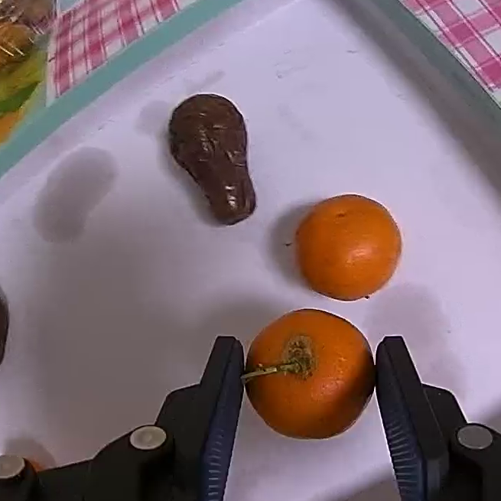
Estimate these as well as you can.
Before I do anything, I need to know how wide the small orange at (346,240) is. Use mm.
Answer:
35 mm, roughly.
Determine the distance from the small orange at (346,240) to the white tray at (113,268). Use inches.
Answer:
~4.6 in
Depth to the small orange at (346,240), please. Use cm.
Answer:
It's roughly 14.8 cm from the lens.
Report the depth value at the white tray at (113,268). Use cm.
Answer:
Depth: 20.4 cm.
